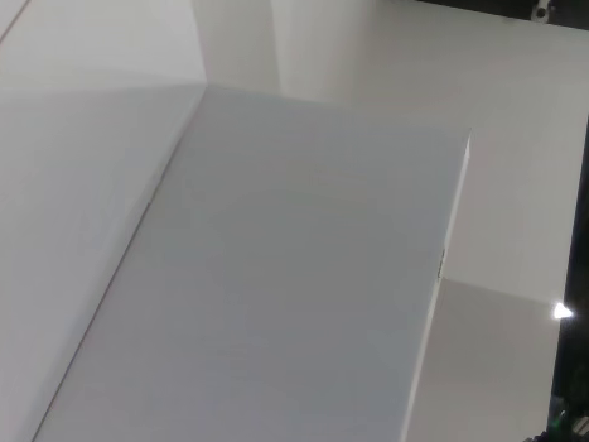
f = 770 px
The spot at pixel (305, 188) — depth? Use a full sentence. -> The range from the camera to the spot at pixel (305, 188) is 967 mm.
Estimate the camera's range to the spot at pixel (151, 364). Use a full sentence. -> The distance between the lens and the spot at pixel (151, 364) is 852 mm.
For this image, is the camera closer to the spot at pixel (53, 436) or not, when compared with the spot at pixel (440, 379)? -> Yes.
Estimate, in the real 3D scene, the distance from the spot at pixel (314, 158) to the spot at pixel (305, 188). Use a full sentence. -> The distance of the spot at pixel (314, 158) from the spot at pixel (305, 188) is about 49 mm.
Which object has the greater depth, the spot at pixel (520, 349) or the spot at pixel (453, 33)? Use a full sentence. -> Between the spot at pixel (520, 349) and the spot at pixel (453, 33), the object deeper in the scene is the spot at pixel (453, 33).
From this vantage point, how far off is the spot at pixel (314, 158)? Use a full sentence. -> The camera sees the spot at pixel (314, 158) at a depth of 992 mm.
